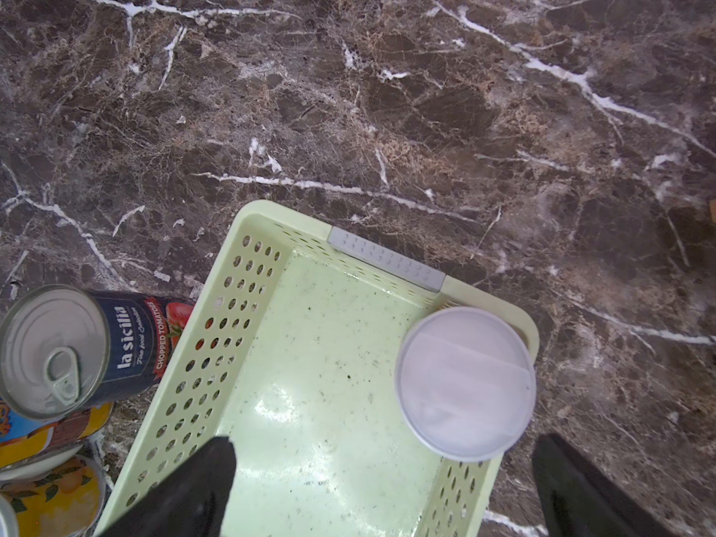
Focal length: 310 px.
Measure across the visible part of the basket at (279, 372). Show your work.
True span: about 20.6 cm
Opposite edges: (171, 359), (488, 497)
Span in pixels = sqrt((488 - 171)^2 + (497 - 359)^2) = 346 px
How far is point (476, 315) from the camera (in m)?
0.15
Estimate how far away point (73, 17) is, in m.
0.35
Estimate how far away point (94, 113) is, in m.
0.33
